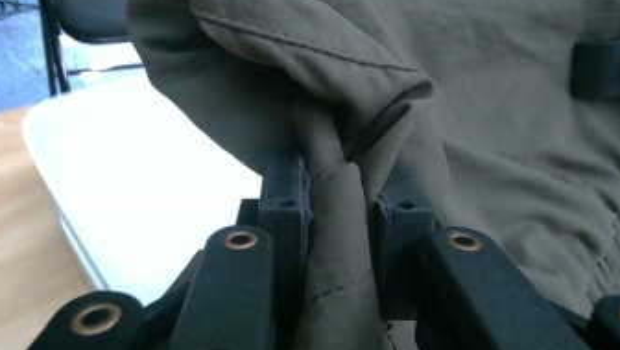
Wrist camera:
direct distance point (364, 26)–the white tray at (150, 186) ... 27.7 cm
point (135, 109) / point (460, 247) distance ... 28.4 cm
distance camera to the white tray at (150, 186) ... 33.8 cm
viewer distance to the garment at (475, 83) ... 17.2 cm
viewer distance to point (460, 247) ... 7.3 cm
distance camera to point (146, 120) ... 31.0 cm
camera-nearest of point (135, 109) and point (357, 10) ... point (357, 10)
